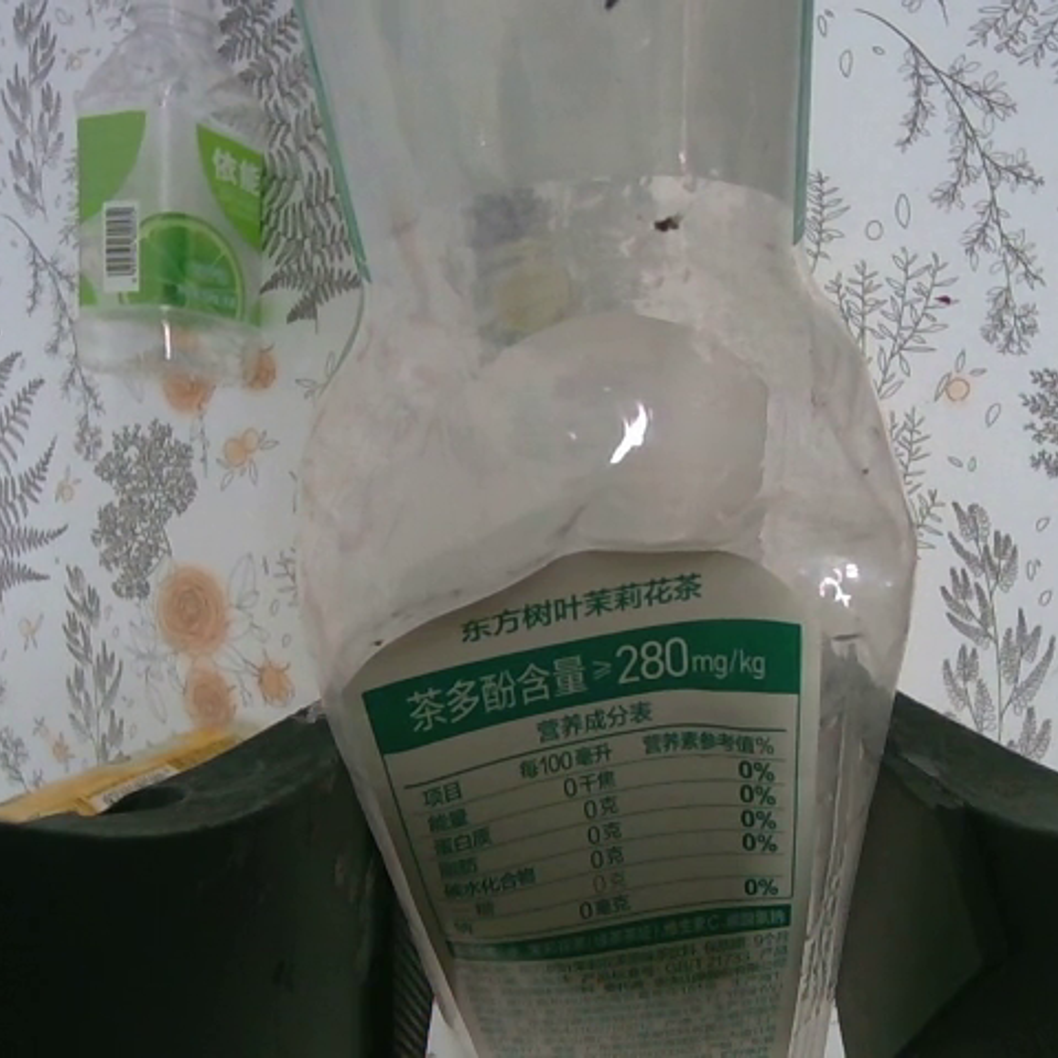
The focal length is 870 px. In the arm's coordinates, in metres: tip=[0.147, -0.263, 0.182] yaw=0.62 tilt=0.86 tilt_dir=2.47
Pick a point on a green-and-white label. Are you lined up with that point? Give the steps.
Green-and-white label: pixel (598, 732)
Where the gripper would land if lowered vertically: (782, 559)
Offset right in the picture ≈ 0.020 m (measured in the arm's xy plane; from this camera angle, the point appears left of the landing spot)
Offset up in the picture ≈ 0.003 m
Picture right, in the arm's axes = (cos(yaw), sin(yaw)) = (cos(0.62), sin(0.62)) = (0.814, 0.581)
Picture up, in the arm's axes = (-sin(yaw), cos(yaw)) = (-0.581, 0.814)
Move = offset right × picture right + offset up × picture up = 0.020 × (0.814, 0.581) + 0.003 × (-0.581, 0.814) = (0.015, 0.014) m
New position = tip + move = (0.147, -0.263) + (0.015, 0.014) = (0.162, -0.249) m
Length of the move = √(0.015² + 0.014²) = 0.021 m
Lined up (within 0.02 m)? 0.021 ≥ 0.02, so no
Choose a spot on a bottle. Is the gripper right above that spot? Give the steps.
Bottle: pixel (173, 177)
Where the gripper would land if lowered vertically: (782, 559)
Offset right in the picture ≈ -0.221 m
Offset up in the picture ≈ 0.145 m
Picture right, in the arm's axes = (cos(yaw), sin(yaw)) = (cos(0.62), sin(0.62)) = (0.814, 0.581)
Picture up, in the arm's axes = (-sin(yaw), cos(yaw)) = (-0.581, 0.814)
Move = offset right × picture right + offset up × picture up = -0.221 × (0.814, 0.581) + 0.145 × (-0.581, 0.814) = (-0.264, -0.010) m
New position = tip + move = (0.147, -0.263) + (-0.264, -0.010) = (-0.117, -0.273) m
Length of the move = √((-0.264)² + (-0.010)²) = 0.264 m
Lined up (within 0.02 m)? 0.264 ≥ 0.02, so no
